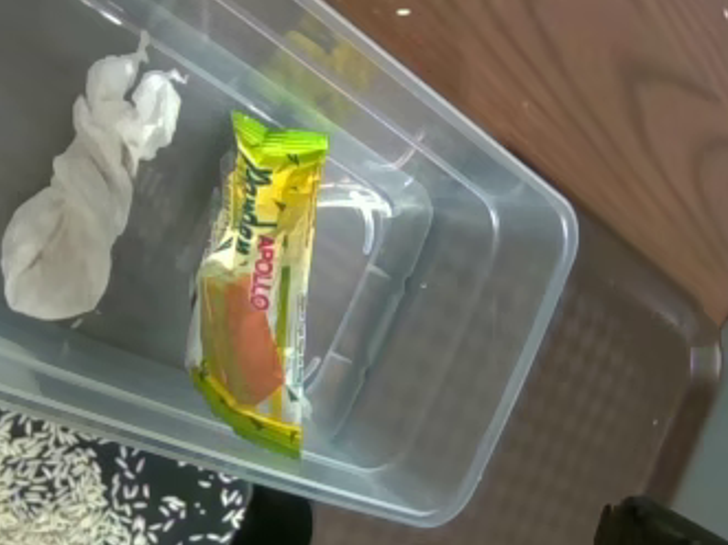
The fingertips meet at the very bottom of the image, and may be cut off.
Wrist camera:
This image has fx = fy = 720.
Q: Quick one: is the white tissue at (69, 220) leftward of the tool tip? (Y/N)
A: Y.
Q: In gripper-forward terms, how far away is the white tissue at (69, 220) from the tips?
A: 6.4 inches.
